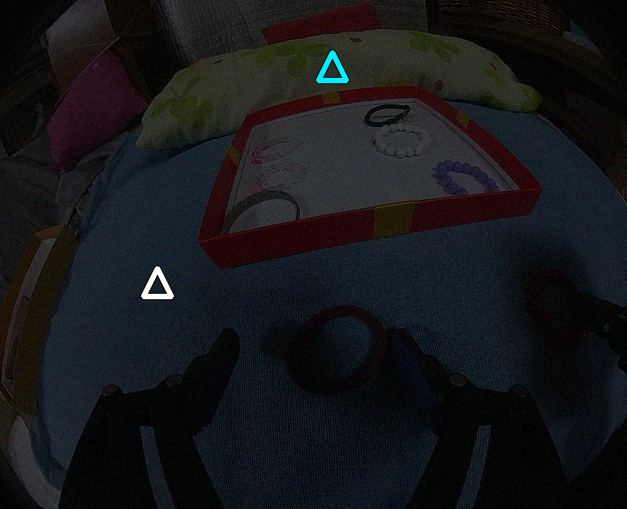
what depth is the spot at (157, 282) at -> 17.8 cm
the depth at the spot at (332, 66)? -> 26.0 cm
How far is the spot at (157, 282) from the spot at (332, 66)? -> 35.9 cm
